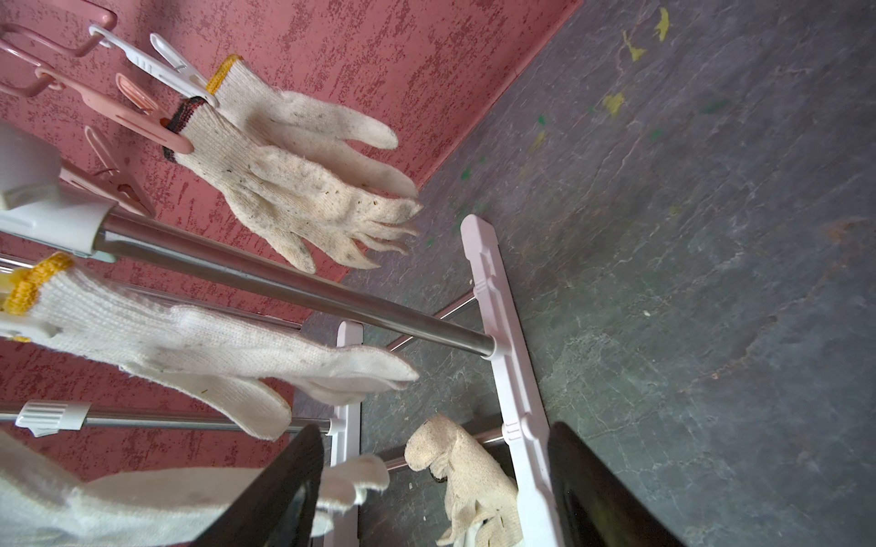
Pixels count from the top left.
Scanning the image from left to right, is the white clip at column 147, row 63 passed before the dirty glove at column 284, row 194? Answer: yes
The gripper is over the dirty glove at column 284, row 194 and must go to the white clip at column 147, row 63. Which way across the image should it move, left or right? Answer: left
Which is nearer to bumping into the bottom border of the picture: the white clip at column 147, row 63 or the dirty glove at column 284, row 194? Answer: the dirty glove
